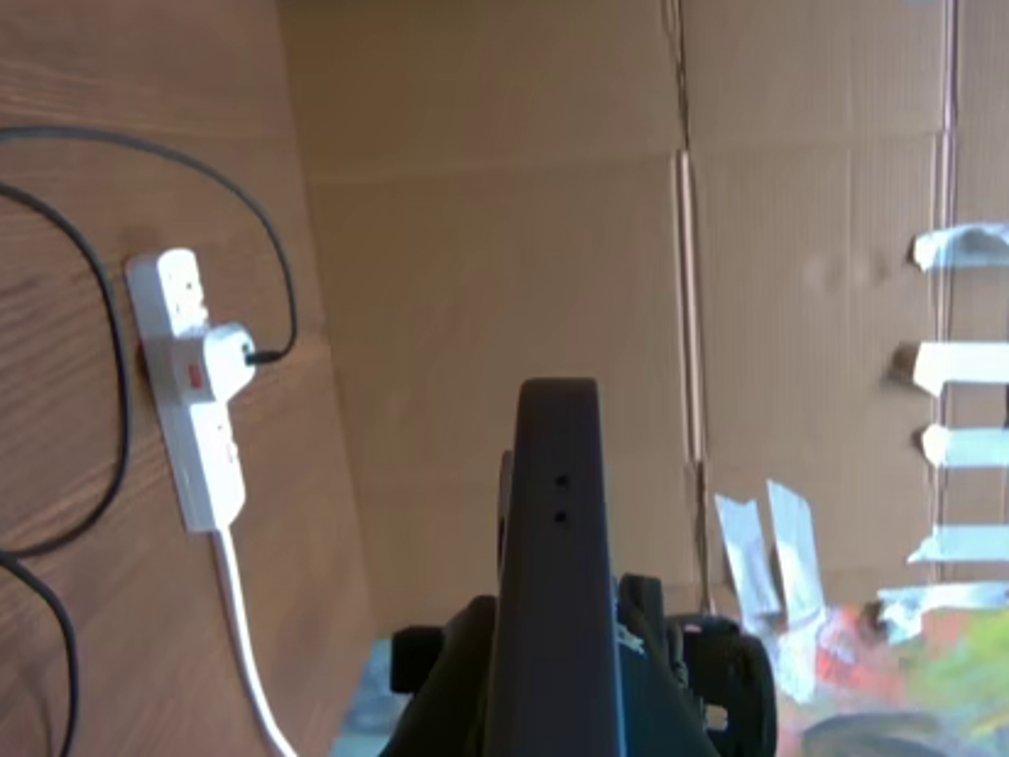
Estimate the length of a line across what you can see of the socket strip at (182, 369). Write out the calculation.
True span: about 20.4 cm
Edges: (158, 255), (217, 530)
Apparent span = sqrt((217 - 158)^2 + (530 - 255)^2) = 281 px
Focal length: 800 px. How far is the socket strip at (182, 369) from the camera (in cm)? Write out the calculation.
Depth = focal length * true span / apparent span = 800 * 20.4 / 281 = 58.1 cm
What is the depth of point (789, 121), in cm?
89.5
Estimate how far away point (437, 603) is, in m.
1.054
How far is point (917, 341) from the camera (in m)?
0.958
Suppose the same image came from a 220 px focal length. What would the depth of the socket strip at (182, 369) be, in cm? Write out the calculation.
Depth = focal length * true span / apparent span = 220 * 20.4 / 281 = 16.0 cm
